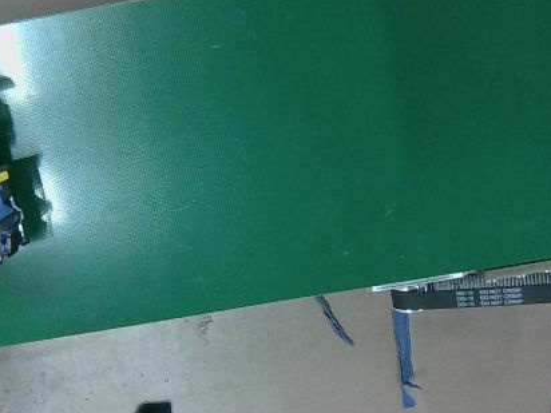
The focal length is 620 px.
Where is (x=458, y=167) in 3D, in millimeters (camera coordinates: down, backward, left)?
(-18, -287, -85)

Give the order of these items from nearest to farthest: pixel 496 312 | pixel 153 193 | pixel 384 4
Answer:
pixel 384 4
pixel 153 193
pixel 496 312

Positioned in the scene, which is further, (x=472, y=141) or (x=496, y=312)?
(x=496, y=312)

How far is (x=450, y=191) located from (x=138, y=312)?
159 millimetres

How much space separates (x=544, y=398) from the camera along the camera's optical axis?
37.9cm

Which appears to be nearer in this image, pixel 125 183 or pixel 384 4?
pixel 384 4

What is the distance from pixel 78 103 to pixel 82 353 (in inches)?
6.72

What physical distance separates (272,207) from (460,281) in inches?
4.13

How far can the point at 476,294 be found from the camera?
31.2 cm

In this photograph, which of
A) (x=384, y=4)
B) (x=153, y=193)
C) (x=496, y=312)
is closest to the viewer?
(x=384, y=4)

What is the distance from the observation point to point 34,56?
0.288 metres

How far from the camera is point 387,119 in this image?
0.934ft

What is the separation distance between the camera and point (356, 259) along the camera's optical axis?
0.296 metres

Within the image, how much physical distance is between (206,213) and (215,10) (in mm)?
93

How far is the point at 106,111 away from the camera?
29.1 centimetres

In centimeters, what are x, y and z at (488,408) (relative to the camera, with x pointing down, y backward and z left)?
(12.5, -38.2, -13.2)

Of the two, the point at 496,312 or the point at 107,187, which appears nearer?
the point at 107,187

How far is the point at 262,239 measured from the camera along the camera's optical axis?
29.7 cm

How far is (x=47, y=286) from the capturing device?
1.008ft

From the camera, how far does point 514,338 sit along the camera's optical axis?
14.70 inches

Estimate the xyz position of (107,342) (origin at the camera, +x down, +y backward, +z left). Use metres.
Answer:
(0.083, -0.387, 0.102)

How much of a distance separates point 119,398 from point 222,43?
0.767 ft

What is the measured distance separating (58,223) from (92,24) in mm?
94
